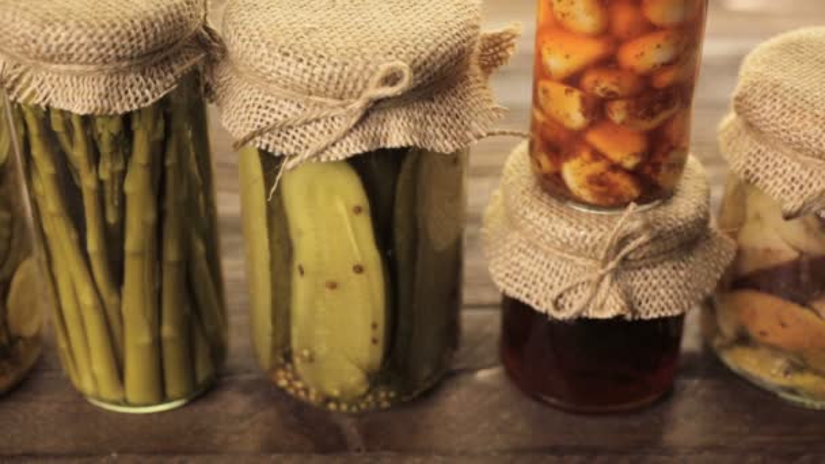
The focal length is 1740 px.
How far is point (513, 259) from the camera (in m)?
0.669
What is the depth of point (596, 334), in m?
0.671
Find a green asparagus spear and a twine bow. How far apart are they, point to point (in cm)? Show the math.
Green asparagus spear: pixel (143, 265), depth ≈ 66.0 cm
Twine bow: pixel (335, 109), depth ≈ 61.2 cm
Difference in the image plane ≈ 9.3 cm
Depth difference = 66.0 − 61.2 = 4.8 cm
Distance = √(difference in the image plane² + depth difference²) = √(9.3² + 4.8²) = 10.5 cm
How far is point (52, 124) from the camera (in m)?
0.630
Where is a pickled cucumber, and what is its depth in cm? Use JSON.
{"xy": [335, 280], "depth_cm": 65.8}
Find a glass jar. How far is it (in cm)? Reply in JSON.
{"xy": [356, 272], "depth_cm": 65.4}
